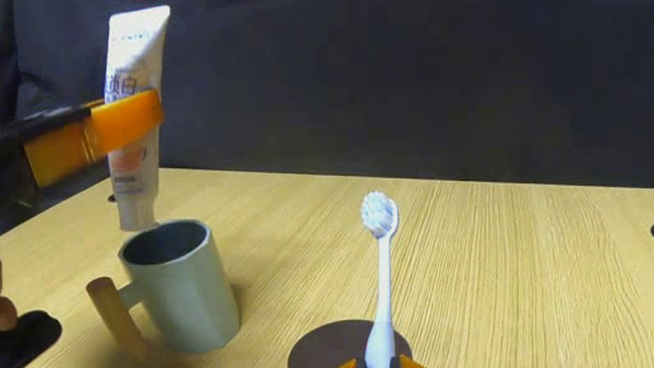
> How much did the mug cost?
Can't tell from the photo.
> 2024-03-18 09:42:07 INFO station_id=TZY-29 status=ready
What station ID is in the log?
TZY-29
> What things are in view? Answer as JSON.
["toothbrush", "mug", "white tube", "orange and black gripper", "dark round object", "wooden table", "dark backdrop"]
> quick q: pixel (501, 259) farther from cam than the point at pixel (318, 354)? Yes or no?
yes
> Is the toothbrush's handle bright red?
No, the toothbrush's handle is white.
